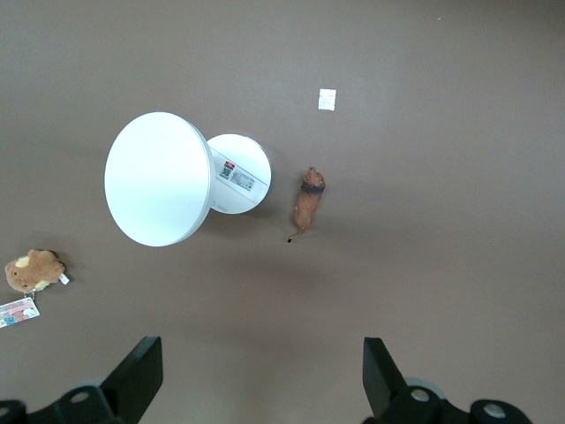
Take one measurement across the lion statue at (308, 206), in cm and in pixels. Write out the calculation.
Actual span ≈ 3.2 cm
Opposite edges: (295, 203), (316, 209)
Apparent span = √((316 - 295)² + (209 - 203)²) = 22 px
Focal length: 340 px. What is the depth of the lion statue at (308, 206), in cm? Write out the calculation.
Depth = focal length × actual span / apparent span = 340 × 3.2 / 22 = 49.5 cm
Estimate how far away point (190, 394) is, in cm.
62.3
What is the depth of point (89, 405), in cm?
10.0
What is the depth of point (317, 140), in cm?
52.6
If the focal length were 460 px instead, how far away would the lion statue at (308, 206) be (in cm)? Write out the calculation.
Depth = focal length × actual span / apparent span = 460 × 3.2 / 22 = 66.9 cm
